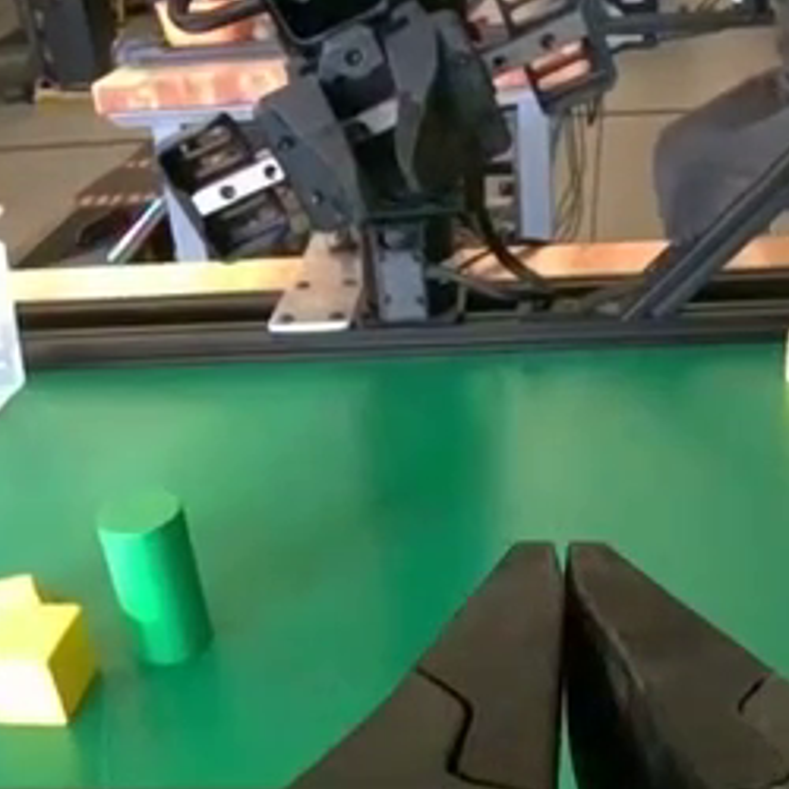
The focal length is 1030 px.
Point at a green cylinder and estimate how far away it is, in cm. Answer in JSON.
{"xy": [140, 528], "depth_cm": 35.4}
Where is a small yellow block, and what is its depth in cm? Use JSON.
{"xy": [36, 658], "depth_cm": 34.5}
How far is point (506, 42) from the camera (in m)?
0.40
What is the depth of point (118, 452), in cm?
52.4
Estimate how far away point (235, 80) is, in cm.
155.5
